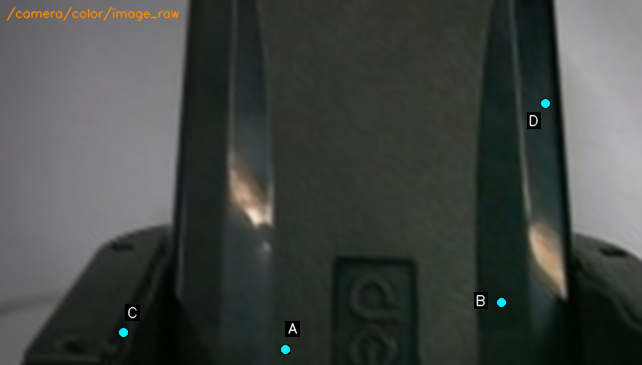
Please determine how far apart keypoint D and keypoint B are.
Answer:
About 2cm apart.
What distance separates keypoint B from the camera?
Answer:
Its depth is about 8cm.
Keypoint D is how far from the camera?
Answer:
That's 8cm.
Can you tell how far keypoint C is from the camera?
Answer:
Depth: 7cm.
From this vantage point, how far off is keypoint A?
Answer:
That's 7cm.
